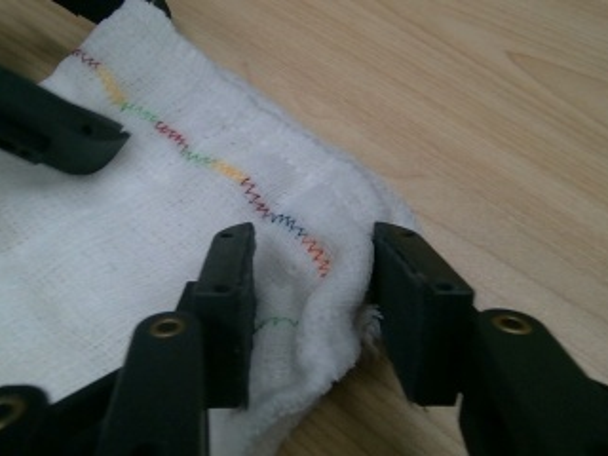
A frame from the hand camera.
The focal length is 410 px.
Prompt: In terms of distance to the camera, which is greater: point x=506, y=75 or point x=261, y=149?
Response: point x=506, y=75

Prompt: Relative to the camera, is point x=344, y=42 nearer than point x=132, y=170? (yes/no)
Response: No.

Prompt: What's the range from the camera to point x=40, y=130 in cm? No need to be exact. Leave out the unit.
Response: 9

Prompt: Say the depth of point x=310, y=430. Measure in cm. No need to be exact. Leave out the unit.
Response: 10

